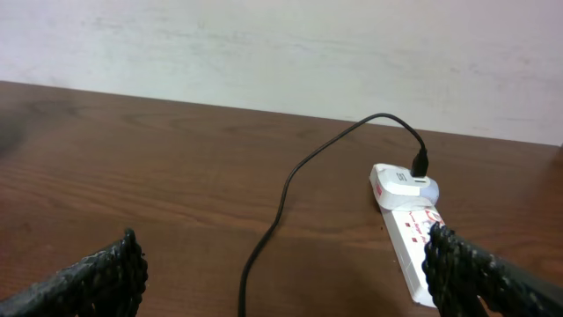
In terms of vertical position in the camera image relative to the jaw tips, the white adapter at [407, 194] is further up.
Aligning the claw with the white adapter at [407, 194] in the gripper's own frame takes 146 mm to the right and 103 mm down.
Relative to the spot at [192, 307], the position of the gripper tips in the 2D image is higher.
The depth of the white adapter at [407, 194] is 326 mm.
